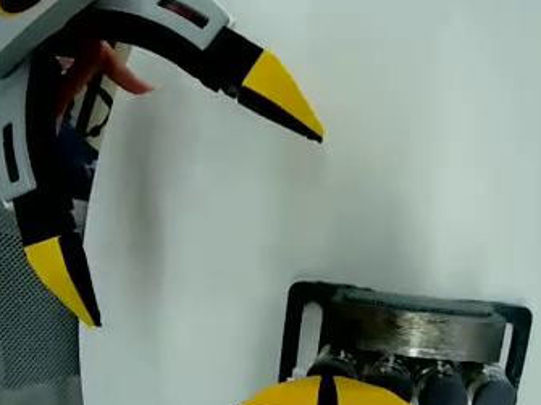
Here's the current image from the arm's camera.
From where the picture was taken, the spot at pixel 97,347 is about 9.0 inches away.
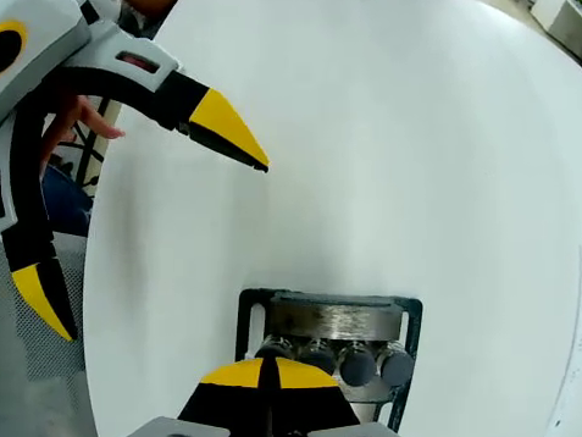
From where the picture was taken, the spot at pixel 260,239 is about 7.5 inches away.
